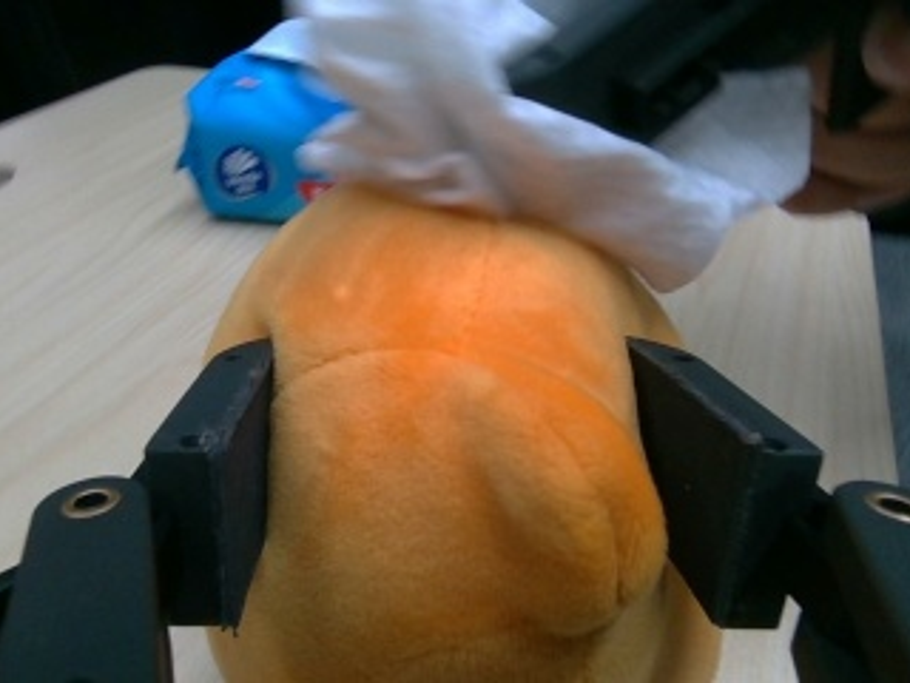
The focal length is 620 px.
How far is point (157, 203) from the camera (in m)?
0.371
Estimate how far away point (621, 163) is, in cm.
8.7
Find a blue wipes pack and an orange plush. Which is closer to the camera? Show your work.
Blue wipes pack: pixel (260, 103), depth ≈ 30.8 cm
Orange plush: pixel (464, 564), depth ≈ 7.0 cm
Comparison: 7.0 < 30.8
Answer: orange plush
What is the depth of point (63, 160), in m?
0.434
